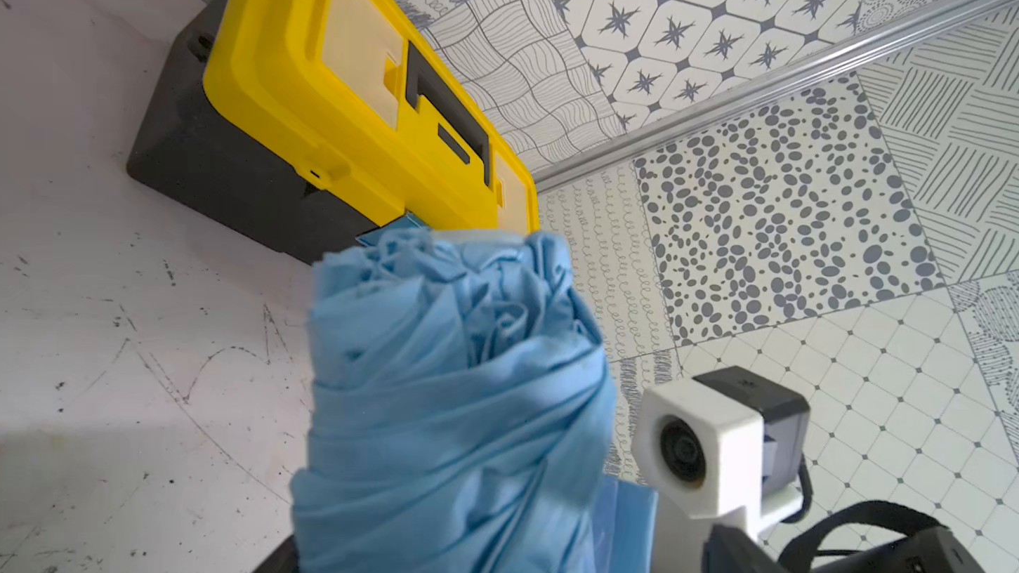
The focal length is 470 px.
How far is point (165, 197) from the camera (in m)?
0.367
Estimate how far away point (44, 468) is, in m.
0.270
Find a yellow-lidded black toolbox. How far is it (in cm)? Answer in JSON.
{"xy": [316, 130], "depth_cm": 30.4}
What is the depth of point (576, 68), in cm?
65.6
